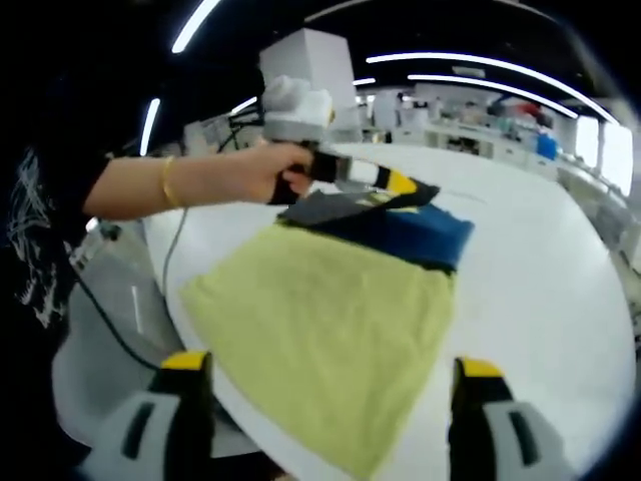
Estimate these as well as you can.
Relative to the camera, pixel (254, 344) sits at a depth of 20.9 cm.
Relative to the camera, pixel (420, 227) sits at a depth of 32.0 cm.
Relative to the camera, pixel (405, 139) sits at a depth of 201.2 cm.
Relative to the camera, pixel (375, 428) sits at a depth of 12.5 cm.
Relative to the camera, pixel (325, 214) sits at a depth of 40.1 cm.
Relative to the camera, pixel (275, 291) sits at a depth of 26.9 cm.
